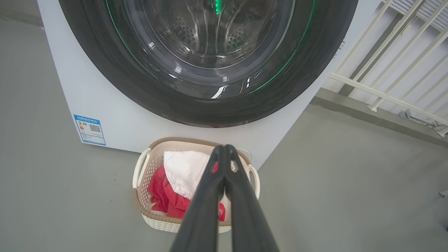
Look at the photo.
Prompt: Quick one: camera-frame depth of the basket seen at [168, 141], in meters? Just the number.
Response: 0.473

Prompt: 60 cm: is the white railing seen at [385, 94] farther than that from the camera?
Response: Yes

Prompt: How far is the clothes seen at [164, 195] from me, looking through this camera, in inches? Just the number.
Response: 16.2

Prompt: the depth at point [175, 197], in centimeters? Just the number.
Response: 39.9

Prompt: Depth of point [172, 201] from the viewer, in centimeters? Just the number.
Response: 39.4

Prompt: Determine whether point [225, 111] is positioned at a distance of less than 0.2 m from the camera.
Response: No

